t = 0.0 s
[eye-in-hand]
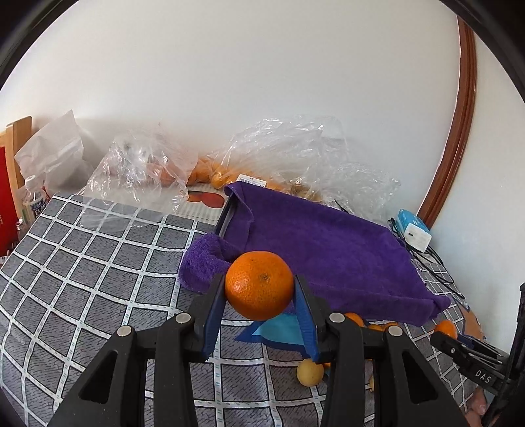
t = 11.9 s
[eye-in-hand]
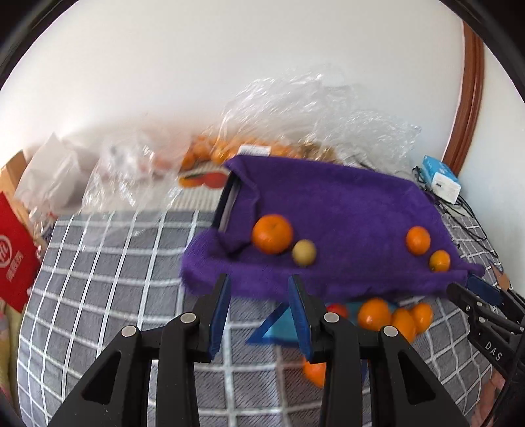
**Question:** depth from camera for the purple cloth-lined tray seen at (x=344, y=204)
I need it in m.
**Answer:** 0.275 meters

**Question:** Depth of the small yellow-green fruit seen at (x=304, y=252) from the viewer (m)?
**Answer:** 0.189 meters

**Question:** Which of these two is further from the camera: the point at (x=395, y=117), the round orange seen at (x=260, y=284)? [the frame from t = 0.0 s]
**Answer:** the point at (x=395, y=117)

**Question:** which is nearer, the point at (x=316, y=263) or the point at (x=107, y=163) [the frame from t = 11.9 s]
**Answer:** the point at (x=316, y=263)

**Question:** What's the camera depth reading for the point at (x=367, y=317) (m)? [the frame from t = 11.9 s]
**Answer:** 0.143 meters

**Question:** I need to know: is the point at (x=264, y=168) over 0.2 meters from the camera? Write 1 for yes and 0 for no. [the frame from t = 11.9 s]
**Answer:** 1

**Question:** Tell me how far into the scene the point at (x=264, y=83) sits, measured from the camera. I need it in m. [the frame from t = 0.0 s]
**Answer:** 0.366 meters

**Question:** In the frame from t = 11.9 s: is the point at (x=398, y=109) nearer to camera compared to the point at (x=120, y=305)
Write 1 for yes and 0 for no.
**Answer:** 0

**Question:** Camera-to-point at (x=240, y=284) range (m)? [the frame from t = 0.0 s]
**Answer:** 0.098 meters

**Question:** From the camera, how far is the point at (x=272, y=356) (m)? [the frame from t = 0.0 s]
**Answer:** 0.148 meters

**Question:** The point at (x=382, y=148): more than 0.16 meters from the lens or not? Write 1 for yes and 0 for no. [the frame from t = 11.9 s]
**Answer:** 1

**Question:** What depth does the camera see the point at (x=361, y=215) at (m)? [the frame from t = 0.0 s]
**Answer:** 0.435 meters

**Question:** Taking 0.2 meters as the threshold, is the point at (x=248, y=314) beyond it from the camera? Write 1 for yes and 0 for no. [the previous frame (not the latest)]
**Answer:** 0

